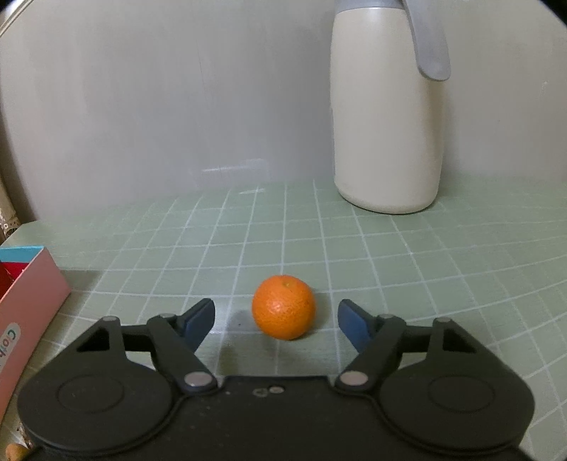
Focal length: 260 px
How much distance separates the camera from the tall cream thermos jug?
Answer:
19.4 cm
To pick up the small orange, how wide is it across?
Answer:
3.7 cm
The small orange is how far from the camera?
Answer:
13.8 cm
